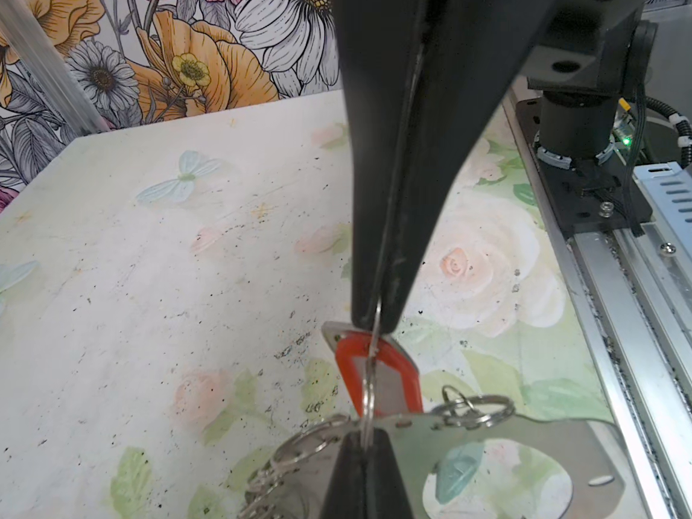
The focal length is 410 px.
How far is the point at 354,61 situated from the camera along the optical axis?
66mm

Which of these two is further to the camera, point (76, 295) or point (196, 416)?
point (76, 295)

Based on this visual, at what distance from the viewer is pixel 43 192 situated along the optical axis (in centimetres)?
61.6

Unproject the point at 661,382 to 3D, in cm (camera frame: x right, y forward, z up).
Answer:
(19.6, 24.8, -7.0)

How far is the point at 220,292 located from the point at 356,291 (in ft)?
1.079

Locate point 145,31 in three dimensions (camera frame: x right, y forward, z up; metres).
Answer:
(-0.330, 0.665, 0.355)

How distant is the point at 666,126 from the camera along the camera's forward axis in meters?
0.382

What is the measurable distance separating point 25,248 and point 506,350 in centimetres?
57.1

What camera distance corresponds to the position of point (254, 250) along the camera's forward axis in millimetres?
418

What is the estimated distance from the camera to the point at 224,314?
37.2 cm

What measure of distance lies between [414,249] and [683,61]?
22.45 inches

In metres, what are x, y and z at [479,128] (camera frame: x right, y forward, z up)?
(0.023, 0.068, 0.021)

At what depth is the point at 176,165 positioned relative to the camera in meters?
0.576

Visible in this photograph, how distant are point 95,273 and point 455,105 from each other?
1.600 ft

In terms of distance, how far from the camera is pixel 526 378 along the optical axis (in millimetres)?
269

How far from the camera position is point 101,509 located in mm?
290

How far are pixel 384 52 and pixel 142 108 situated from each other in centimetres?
83.8

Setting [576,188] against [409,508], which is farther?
[576,188]

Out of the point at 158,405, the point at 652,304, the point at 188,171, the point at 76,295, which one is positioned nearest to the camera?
the point at 652,304

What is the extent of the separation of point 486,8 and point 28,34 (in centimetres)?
88.0

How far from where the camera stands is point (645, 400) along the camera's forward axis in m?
0.244

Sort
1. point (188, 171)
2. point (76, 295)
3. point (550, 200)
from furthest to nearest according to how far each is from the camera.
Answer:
point (188, 171) > point (76, 295) > point (550, 200)

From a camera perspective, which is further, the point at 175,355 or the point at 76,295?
the point at 76,295
